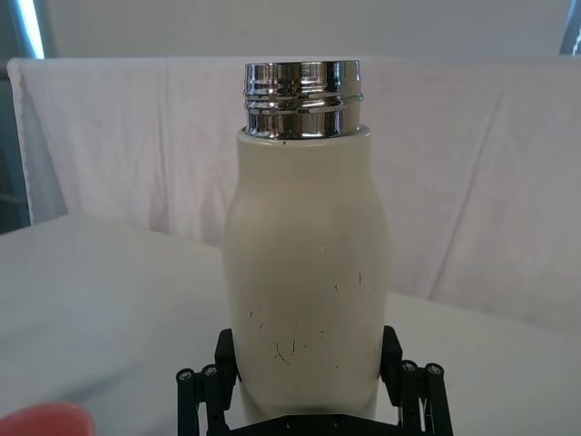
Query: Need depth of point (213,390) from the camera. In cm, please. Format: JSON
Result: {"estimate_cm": 14.1}
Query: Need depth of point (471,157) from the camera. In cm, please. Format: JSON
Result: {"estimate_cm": 45.8}
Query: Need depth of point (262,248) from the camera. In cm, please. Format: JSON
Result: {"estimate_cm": 11.5}
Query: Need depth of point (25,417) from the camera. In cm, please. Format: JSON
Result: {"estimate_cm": 20.5}
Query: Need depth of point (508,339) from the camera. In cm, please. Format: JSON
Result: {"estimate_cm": 41.2}
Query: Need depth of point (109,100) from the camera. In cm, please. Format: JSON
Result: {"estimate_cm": 70.7}
